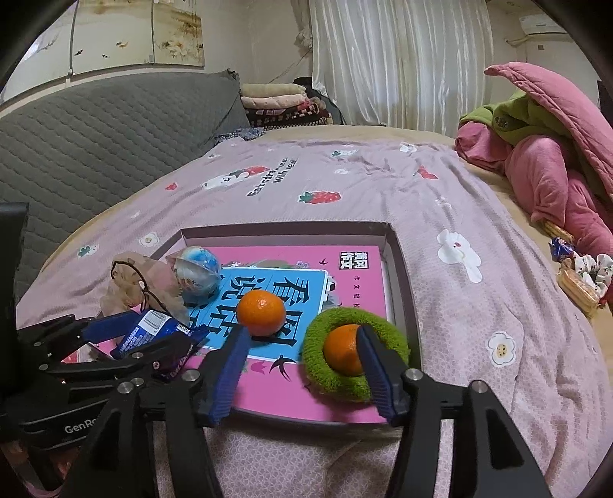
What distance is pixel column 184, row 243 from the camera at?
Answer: 33.5 cm
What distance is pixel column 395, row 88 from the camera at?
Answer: 185.8 cm
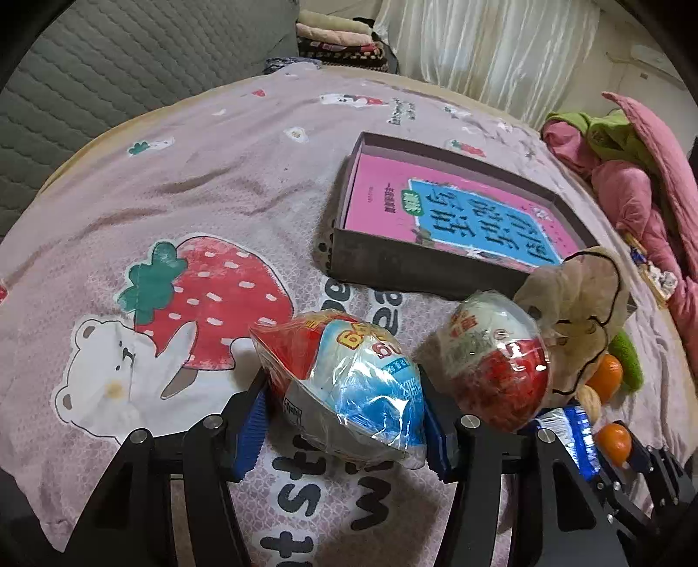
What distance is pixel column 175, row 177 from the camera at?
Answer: 21.3 cm
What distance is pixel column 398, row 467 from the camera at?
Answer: 10.3 cm
